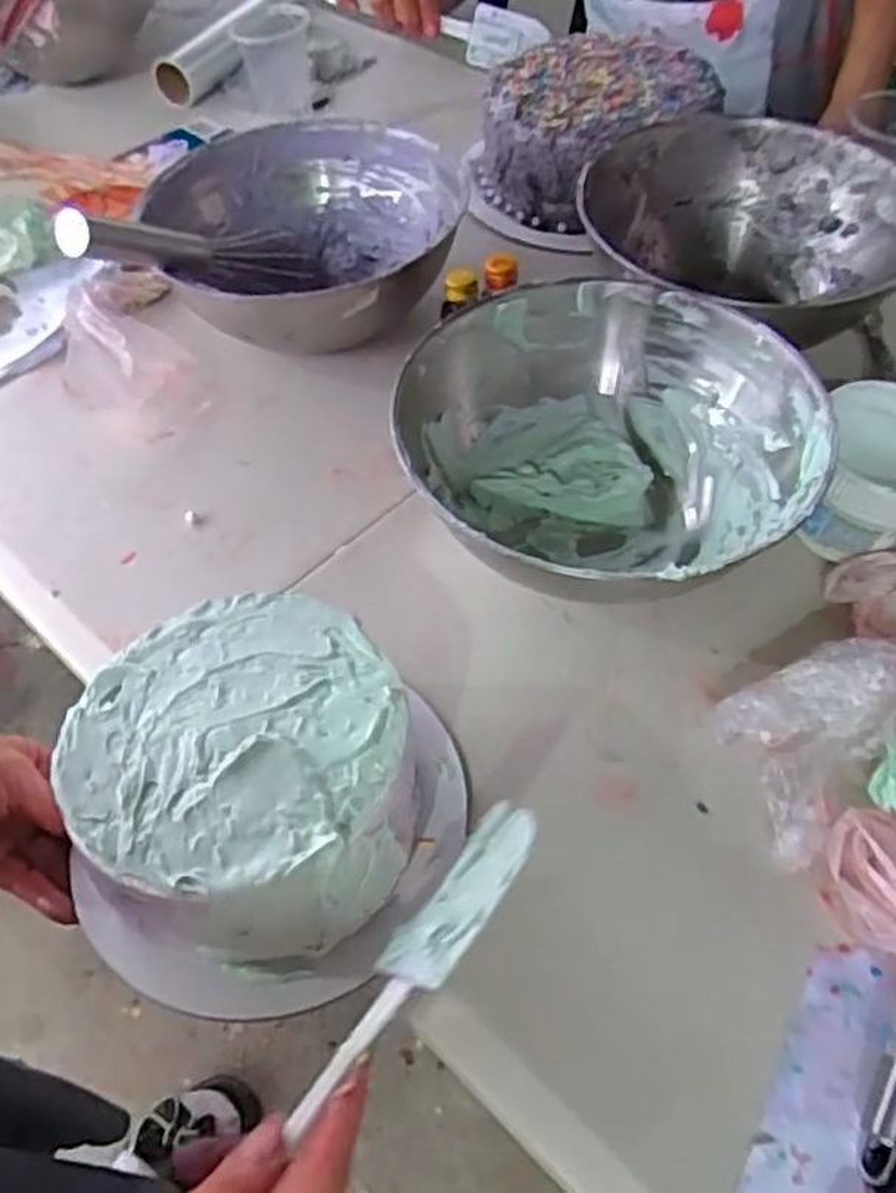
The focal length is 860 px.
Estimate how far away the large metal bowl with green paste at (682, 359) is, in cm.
53.5
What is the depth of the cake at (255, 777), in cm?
39.4
